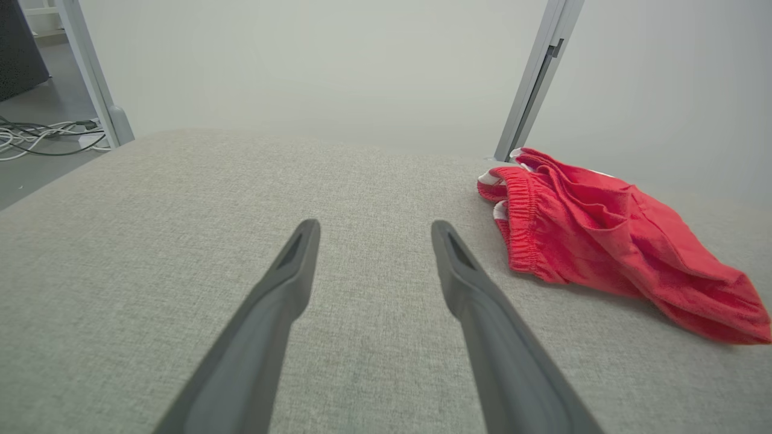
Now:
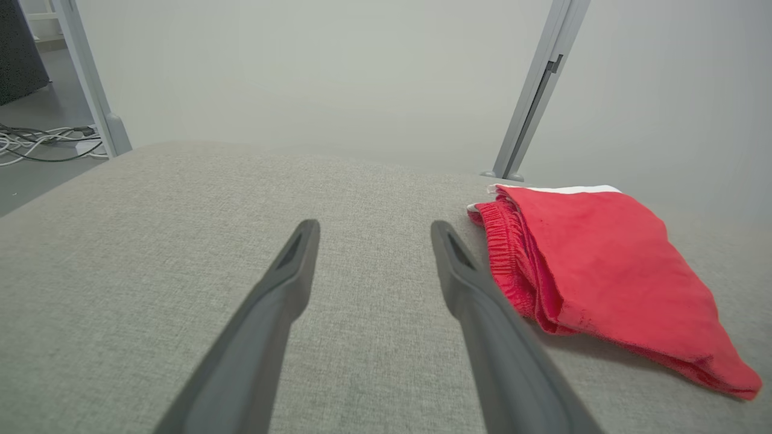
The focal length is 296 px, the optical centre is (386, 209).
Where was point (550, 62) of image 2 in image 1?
[551, 47]
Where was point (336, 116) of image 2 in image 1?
[338, 104]
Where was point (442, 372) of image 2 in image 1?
[448, 334]
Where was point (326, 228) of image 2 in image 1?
[333, 207]
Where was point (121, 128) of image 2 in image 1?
[124, 120]
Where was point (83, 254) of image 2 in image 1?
[99, 233]
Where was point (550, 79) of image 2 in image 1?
[551, 63]
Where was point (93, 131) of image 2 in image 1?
[95, 125]
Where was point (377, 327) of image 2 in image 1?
[385, 294]
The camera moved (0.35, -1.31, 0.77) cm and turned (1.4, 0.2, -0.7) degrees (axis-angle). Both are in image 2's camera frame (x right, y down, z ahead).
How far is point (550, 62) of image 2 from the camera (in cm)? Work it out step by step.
Match in image 1: (551, 47)
Lens distortion: small
Corrected for the turn = (551, 47) rotated by (-1.4, -0.2, 0.7) degrees = (549, 59)
Shift in y = 59 − 62 = -3 px, too small to triangulate
Estimated depth ≈ 58.1 cm
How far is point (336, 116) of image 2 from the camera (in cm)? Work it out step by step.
Match in image 1: (338, 104)
Lens distortion: small
Corrected for the turn = (338, 104) rotated by (-1.4, -0.2, 0.7) degrees = (339, 111)
Shift in y = 111 − 116 = -5 px, too small to triangulate
Estimated depth ≈ 66.4 cm
